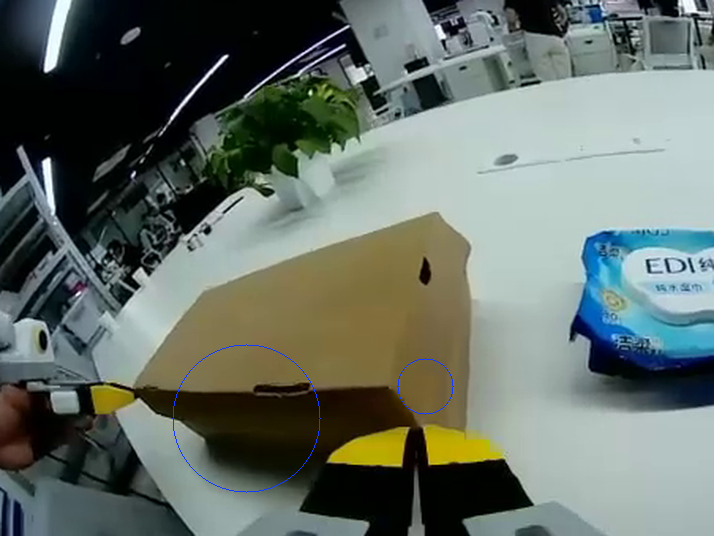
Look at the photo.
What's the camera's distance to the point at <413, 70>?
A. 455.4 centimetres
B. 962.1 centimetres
A
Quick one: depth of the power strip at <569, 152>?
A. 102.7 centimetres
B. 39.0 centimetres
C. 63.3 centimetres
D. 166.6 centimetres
B
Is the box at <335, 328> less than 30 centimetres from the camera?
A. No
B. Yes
B
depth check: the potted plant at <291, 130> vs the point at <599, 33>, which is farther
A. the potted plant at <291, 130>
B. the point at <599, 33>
B
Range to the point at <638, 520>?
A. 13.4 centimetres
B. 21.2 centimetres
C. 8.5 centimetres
C
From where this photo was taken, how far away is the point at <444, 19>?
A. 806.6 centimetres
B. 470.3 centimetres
B
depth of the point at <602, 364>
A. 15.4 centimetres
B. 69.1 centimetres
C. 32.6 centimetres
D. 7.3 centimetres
A
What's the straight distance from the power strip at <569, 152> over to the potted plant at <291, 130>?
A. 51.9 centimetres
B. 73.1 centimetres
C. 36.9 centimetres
A
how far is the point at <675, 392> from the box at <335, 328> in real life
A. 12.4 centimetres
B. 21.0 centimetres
B
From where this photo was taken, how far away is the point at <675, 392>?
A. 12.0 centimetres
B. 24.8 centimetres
A
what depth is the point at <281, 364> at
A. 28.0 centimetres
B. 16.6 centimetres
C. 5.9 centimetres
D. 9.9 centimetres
B
